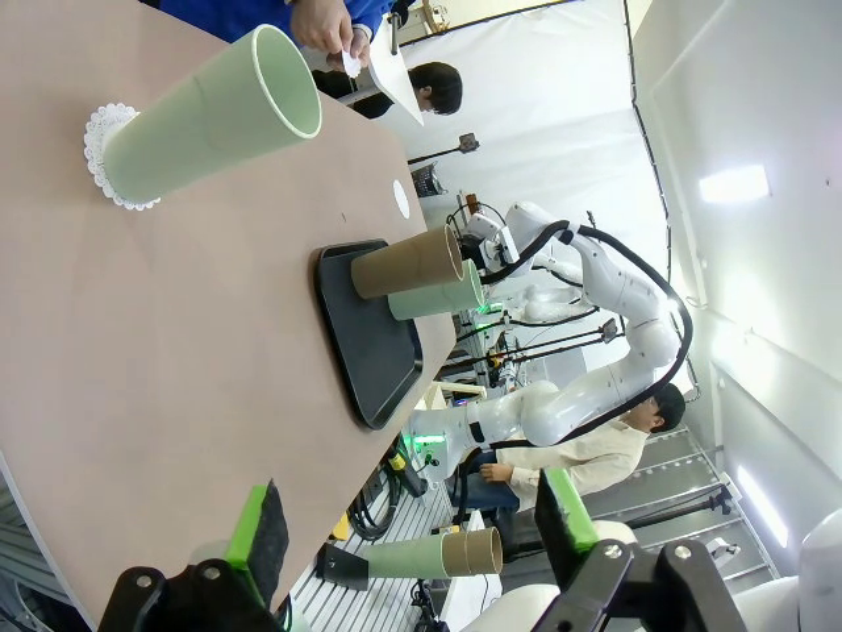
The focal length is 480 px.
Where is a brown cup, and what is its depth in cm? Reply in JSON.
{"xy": [425, 260], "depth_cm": 66.9}
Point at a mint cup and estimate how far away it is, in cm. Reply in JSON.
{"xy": [250, 104], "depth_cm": 25.4}
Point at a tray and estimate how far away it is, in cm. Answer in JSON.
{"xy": [378, 354], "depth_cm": 73.6}
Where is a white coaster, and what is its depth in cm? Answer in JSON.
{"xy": [107, 121], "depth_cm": 30.3}
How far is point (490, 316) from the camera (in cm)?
282.8
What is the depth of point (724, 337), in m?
3.30
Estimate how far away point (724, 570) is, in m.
2.52
